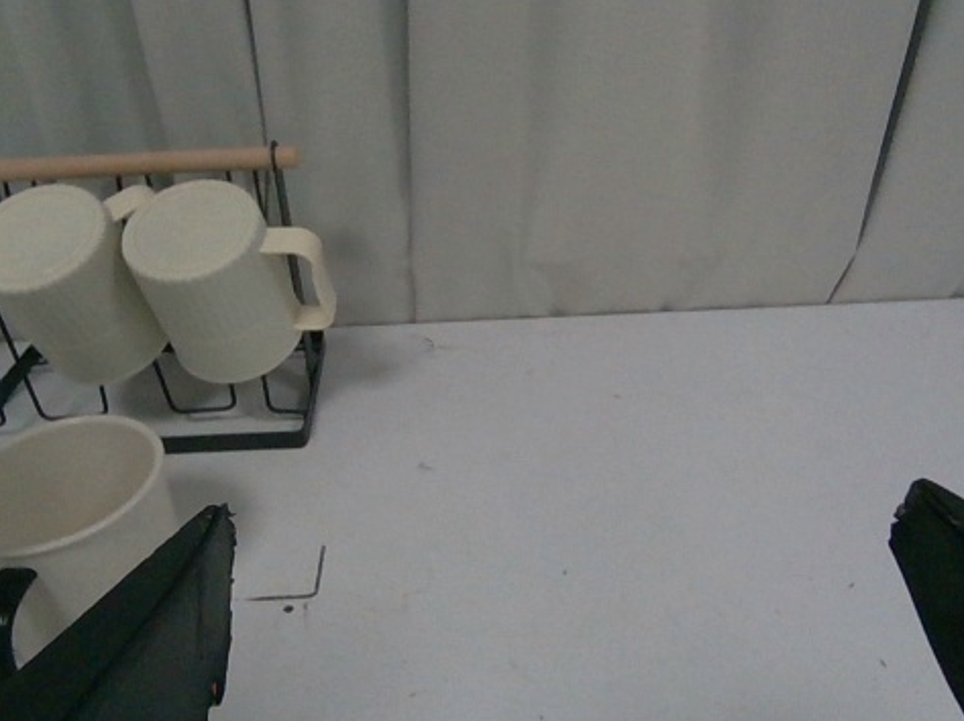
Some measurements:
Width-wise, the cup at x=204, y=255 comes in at 95 mm.
